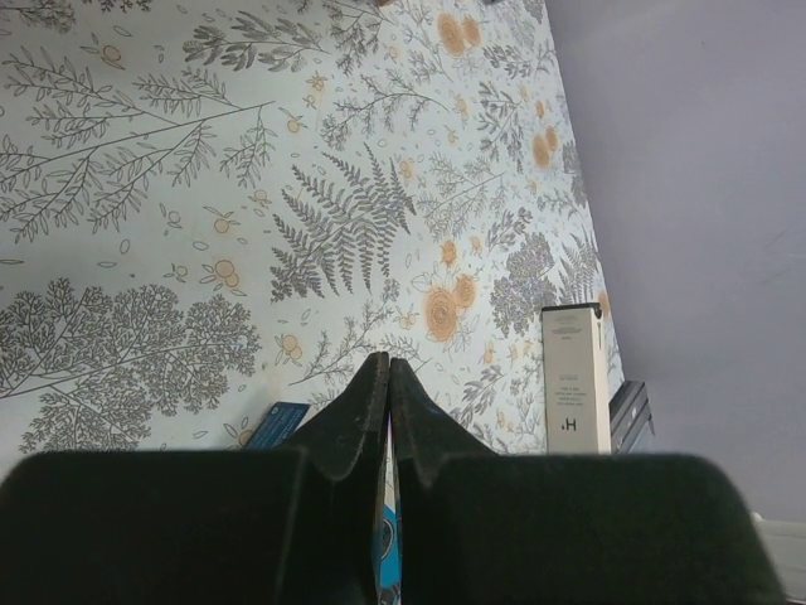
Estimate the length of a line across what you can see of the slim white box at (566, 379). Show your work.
Physical size ≈ 6.2 cm
Opposite edges: (544, 381), (606, 377)
Size in the image = √((606 − 544)² + (381 − 377)²) = 62 px
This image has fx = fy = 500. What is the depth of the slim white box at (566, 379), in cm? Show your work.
Depth = focal length × physical size / size in the image = 500 × 6.2 / 62 = 50.0 cm
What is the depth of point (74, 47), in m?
0.229
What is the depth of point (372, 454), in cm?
7.9
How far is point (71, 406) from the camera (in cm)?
21.6
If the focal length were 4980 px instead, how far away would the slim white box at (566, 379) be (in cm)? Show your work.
Depth = focal length × physical size / size in the image = 4980 × 6.2 / 62 = 498.0 cm
